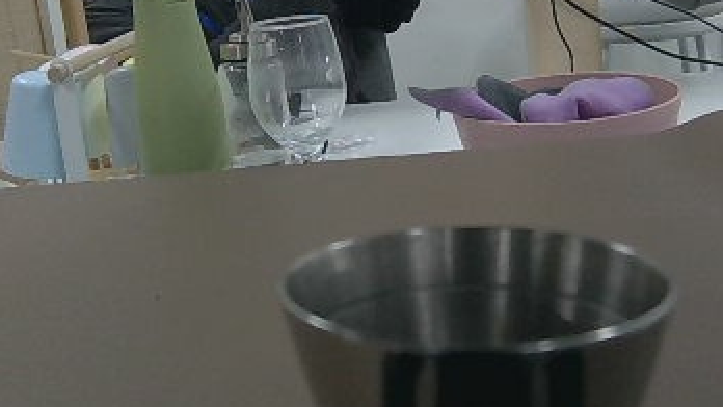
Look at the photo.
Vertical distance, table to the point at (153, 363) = 0.0 inches
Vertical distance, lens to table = 7.1 inches
